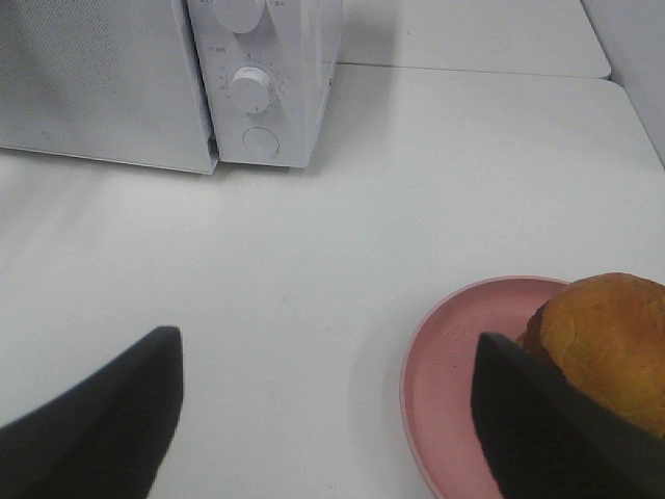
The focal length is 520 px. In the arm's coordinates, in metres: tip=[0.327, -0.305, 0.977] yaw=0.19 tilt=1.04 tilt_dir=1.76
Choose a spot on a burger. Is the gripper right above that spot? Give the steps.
Burger: pixel (608, 344)
Going straight down, the gripper lands: below the picture
Error right in the picture ≈ 0.133 m
Error up in the picture ≈ 0.073 m
Picture right, in the arm's axes = (cos(yaw), sin(yaw)) = (cos(0.19), sin(0.19)) = (0.982, 0.189)
Picture up, in the arm's axes = (-sin(yaw), cos(yaw)) = (-0.189, 0.982)
Move = error right * picture right + error up * picture up = 0.133 * (0.982, 0.189) + 0.073 * (-0.189, 0.982) = (0.117, 0.097) m
Target = tip + move = (0.327, -0.305) + (0.117, 0.097) = (0.444, -0.208) m
Length of the move = sqrt(0.117^2 + 0.097^2) = 0.152 m
Lined up (within 0.02 m)? 0.152 >= 0.02, so no
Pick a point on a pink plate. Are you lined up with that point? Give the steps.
Pink plate: pixel (442, 390)
Going straight down, the gripper lands: below the picture
Error right in the picture ≈ 0.075 m
Error up in the picture ≈ 0.094 m
Picture right, in the arm's axes = (cos(yaw), sin(yaw)) = (cos(0.19), sin(0.19)) = (0.982, 0.189)
Picture up, in the arm's axes = (-sin(yaw), cos(yaw)) = (-0.189, 0.982)
Move = error right * picture right + error up * picture up = 0.075 * (0.982, 0.189) + 0.094 * (-0.189, 0.982) = (0.056, 0.106) m
Target = tip + move = (0.327, -0.305) + (0.056, 0.106) = (0.383, -0.199) m
Length of the move = sqrt(0.056^2 + 0.106^2) = 0.120 m
Lined up (within 0.02 m)? 0.120 >= 0.02, so no
